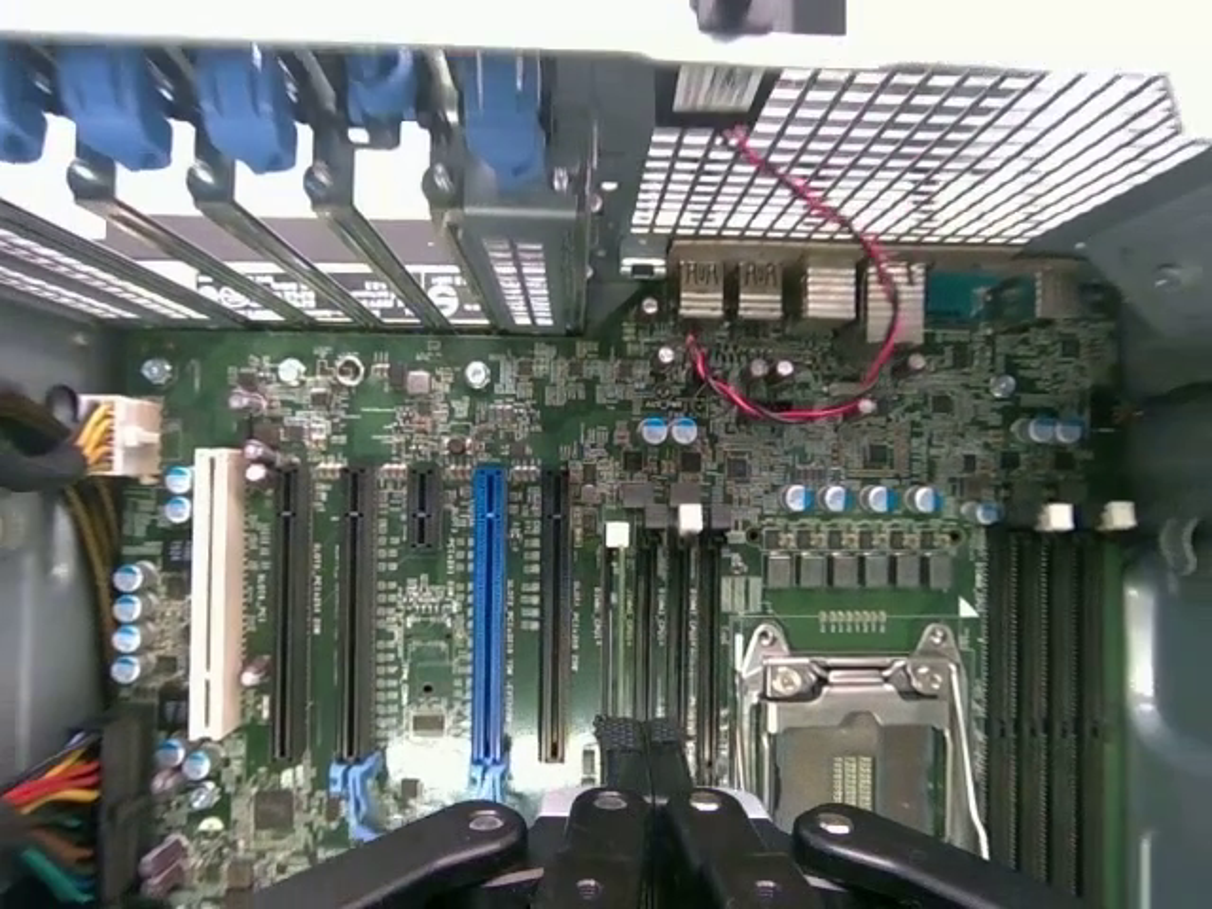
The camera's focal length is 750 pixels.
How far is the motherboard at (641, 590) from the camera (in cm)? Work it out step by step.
Actual size ~ 31.3 cm
Edge pixels: (124, 600), (1111, 582)
Size in the image = sqrt((1111 - 124)**2 + (600 - 582)**2) = 987 px
Distance from the camera = focal length * actual size / size in the image = 750 * 31.3 / 987 = 23.8 cm
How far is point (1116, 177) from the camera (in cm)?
16.1
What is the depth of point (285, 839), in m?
0.232
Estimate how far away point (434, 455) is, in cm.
23.8
